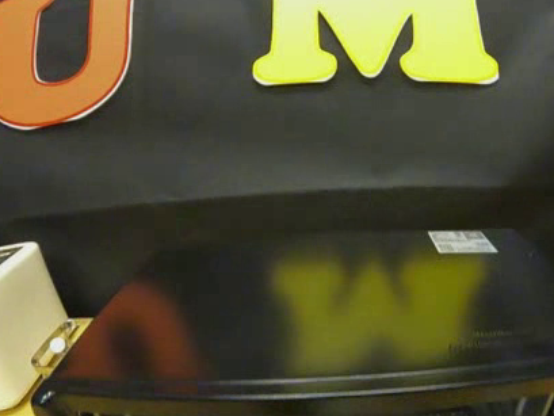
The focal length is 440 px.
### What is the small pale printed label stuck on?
It is on the top of the glossy black box-shaped object.

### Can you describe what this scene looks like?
A glossy black box-shaped object sits in front of a dark backdrop decorated with large colorful cutout letters, one orange and one yellow. The letters reflect in its shiny top. Part of a white object is visible at the left edge.

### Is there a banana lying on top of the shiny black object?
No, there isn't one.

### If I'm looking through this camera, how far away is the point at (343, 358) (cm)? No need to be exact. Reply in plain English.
17 centimetres.

